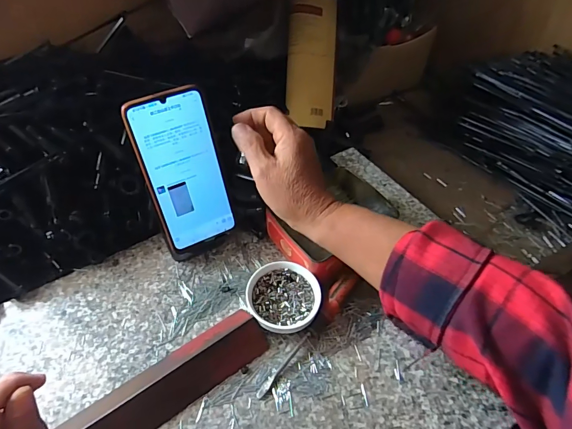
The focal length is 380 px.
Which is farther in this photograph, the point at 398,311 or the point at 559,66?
the point at 559,66

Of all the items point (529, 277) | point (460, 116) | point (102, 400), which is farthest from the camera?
point (460, 116)

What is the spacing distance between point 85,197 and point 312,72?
362 mm

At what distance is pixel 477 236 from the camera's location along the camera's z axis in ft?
1.634

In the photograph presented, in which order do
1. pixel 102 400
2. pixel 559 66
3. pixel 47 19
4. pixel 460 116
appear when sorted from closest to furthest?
pixel 102 400 < pixel 47 19 < pixel 559 66 < pixel 460 116

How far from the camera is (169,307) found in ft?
1.278

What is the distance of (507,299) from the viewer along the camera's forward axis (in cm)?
26.3

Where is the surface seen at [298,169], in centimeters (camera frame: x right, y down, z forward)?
(1.0, -3.8, 32.7)

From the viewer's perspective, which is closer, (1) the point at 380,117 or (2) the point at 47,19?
(2) the point at 47,19

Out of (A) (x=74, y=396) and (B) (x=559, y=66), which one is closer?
(A) (x=74, y=396)

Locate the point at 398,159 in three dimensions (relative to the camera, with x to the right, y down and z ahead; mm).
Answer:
(170, -83, 593)

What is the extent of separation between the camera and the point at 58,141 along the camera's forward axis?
0.405 meters

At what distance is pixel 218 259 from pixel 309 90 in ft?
0.974

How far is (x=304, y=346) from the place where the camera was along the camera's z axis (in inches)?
14.43

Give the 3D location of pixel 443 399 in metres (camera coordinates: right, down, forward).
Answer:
(0.136, 0.162, 0.344)

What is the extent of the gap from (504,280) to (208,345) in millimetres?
242

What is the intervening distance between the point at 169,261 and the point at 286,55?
1.186 feet

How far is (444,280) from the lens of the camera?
28.1cm

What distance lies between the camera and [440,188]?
1.830 feet

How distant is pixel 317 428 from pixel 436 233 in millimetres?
189

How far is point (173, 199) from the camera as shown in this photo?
0.383 metres

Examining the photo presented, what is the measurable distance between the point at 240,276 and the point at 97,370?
16.4 centimetres

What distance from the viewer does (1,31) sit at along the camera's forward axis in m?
0.426
